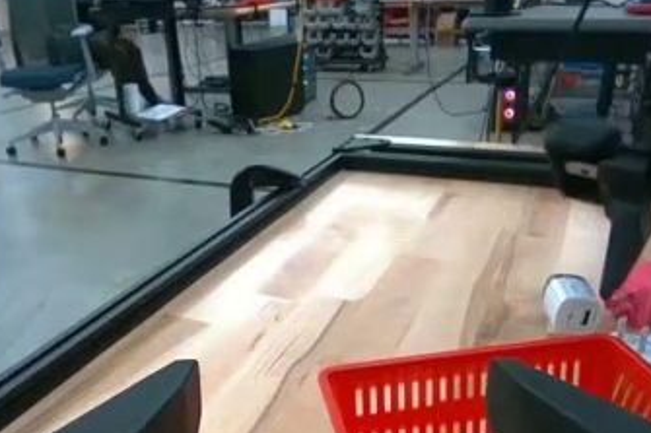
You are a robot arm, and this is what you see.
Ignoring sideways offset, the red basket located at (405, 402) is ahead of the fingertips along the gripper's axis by 17 cm.
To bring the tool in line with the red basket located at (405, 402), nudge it right.
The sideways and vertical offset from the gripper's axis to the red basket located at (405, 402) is 4 cm to the right and 11 cm down.
